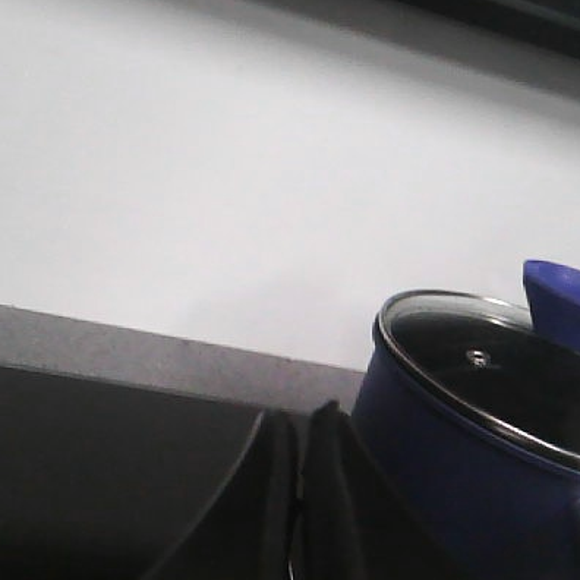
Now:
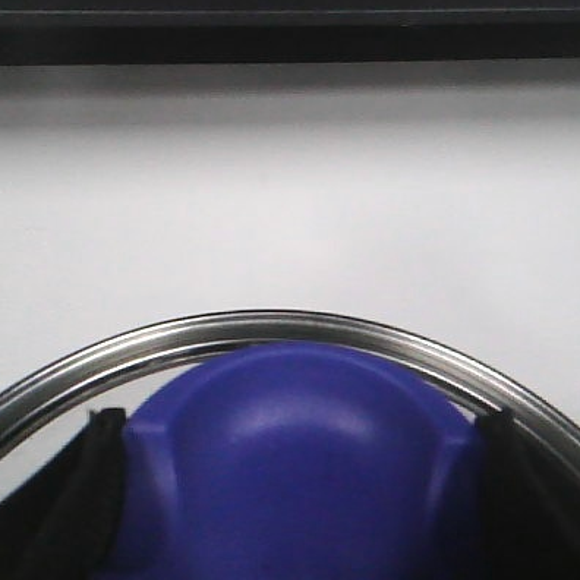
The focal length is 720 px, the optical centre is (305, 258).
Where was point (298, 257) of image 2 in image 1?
[243, 134]
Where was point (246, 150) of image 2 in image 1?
[227, 36]
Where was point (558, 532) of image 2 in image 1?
on the gripper
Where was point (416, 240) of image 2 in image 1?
[334, 148]
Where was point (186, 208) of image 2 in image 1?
[169, 68]
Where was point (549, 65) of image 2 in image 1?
[456, 42]
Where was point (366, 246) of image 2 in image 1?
[296, 142]
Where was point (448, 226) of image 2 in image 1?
[360, 144]
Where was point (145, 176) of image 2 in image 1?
[146, 32]
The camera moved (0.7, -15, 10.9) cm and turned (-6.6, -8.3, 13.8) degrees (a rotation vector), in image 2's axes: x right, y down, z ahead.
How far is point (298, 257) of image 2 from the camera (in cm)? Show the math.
Same point in image 1: (243, 134)
Lens distortion: small
Corrected for the turn = (243, 134) rotated by (6.6, 8.3, -13.8) degrees = (308, 54)
Disparity in y = 54 − 257 = -203 px
Pixels from centre = 54 − 258 = -204 px
Depth = (focal length × move down − pixels from centre × move ahead) / disparity = (720 × (-15) − (-204) × 10.9) / (-203) = (-10800 − (-2223.6)) / (-203) = -8576.4 / (-203) = 42.2 cm
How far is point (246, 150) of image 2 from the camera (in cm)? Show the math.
Same point in image 1: (227, 36)
Lens distortion: small
Corrected for the turn = (227, 36) rotated by (6.6, 8.3, -13.8) degrees = (267, -41)
Disparity in y = -41 − 150 = -191 px
Pixels from centre = -41 − 258 = -299 px
Depth = (focal length × move down − pixels from centre × move ahead) / disparity = (720 × (-15) − (-299) × 10.9) / (-191) = (-10800 − (-3259.1)) / (-191) = -7540.9 / (-191) = 39.5 cm
